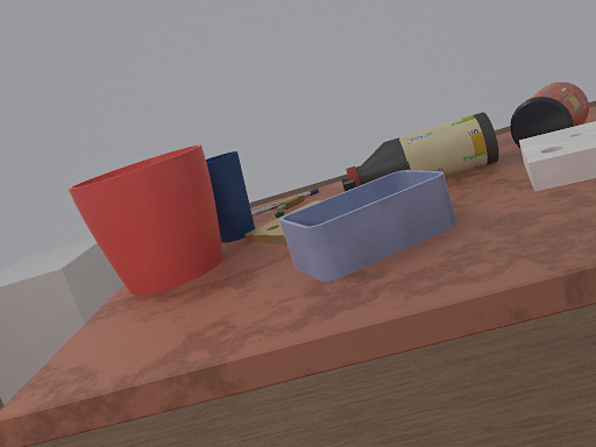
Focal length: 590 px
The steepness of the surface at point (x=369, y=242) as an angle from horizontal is 90°.
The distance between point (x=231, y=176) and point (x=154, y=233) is 6.7 in.
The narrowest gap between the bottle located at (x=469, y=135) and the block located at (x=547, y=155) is 1.3 in.
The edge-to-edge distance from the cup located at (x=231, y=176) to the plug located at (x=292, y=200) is 2.7 in.
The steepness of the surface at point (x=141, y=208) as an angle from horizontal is 83°.
